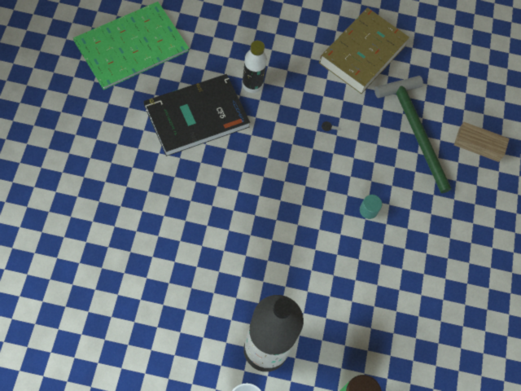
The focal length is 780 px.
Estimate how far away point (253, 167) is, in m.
1.71
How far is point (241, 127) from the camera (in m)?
1.73
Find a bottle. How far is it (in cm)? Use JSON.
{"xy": [254, 68], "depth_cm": 168.7}
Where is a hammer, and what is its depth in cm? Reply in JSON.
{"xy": [416, 125], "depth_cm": 175.5}
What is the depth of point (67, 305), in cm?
154.8
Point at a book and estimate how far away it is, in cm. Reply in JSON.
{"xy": [364, 50], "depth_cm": 181.3}
